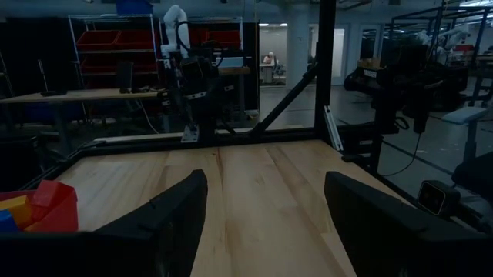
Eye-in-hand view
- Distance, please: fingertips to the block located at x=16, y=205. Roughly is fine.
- 428 millimetres
